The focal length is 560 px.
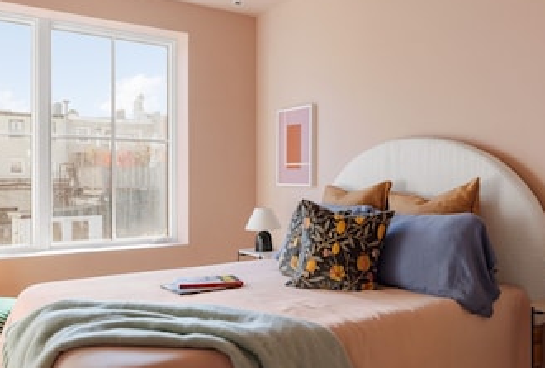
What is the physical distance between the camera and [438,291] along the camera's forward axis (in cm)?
246

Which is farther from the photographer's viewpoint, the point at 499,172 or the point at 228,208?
the point at 228,208

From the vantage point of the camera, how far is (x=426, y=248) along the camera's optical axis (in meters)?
2.58

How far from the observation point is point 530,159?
9.25 feet

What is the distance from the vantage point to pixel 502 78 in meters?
2.95

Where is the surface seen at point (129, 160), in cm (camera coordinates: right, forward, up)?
(-115, 458, 18)

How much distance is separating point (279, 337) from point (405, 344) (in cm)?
58

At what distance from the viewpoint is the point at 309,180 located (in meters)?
4.27

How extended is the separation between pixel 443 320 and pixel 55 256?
2.85 m

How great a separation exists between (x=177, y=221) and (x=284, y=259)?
198 cm

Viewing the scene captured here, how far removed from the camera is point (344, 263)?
2.63m

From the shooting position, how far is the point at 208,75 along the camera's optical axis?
15.5 ft

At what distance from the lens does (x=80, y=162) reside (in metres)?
4.34

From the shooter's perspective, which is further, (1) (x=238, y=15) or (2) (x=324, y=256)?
(1) (x=238, y=15)

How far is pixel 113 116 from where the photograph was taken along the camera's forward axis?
4499mm

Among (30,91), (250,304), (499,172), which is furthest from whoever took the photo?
(30,91)

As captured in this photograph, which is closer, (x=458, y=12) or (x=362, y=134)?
(x=458, y=12)

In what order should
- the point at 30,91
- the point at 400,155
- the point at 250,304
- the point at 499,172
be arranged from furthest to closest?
1. the point at 30,91
2. the point at 400,155
3. the point at 499,172
4. the point at 250,304

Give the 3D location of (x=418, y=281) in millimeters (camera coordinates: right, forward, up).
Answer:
(667, 2554, -446)

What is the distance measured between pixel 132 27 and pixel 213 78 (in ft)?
2.48

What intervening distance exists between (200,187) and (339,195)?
5.17ft

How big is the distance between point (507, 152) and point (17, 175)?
10.8 ft

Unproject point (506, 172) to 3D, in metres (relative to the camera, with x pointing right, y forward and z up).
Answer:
(1.17, 2.82, 0.06)
